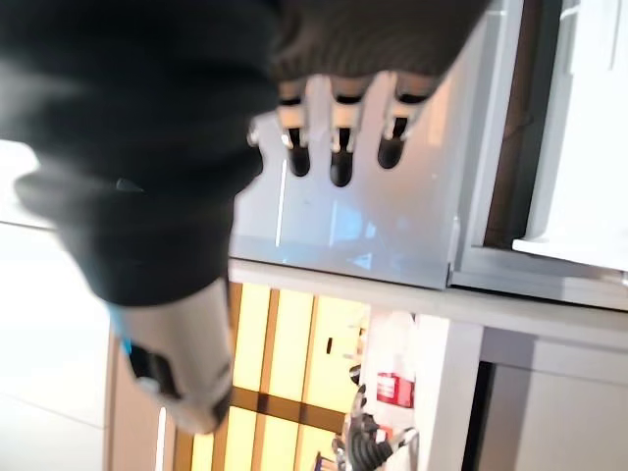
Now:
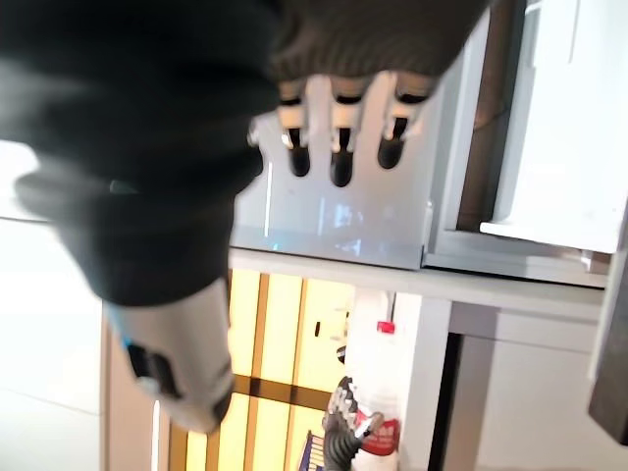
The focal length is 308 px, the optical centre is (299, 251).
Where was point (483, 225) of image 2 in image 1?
[515, 242]
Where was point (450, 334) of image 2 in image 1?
[482, 362]
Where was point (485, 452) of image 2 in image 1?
out of view
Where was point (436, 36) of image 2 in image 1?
on the gripper
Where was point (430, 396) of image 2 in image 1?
[456, 433]
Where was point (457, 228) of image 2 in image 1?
[485, 244]
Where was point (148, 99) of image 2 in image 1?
on the gripper
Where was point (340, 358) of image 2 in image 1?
[354, 378]
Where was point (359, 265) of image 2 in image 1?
[377, 282]
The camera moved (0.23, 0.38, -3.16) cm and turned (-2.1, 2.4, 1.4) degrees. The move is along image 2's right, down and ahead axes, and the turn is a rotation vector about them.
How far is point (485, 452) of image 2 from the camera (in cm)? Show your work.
Match in image 1: out of view, so can't triangulate
Depth by eye ≈ 44.8 cm
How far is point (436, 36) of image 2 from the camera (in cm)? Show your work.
Match in image 1: it moves with the camera, so can't triangulate
Depth by eye ≈ 7.5 cm
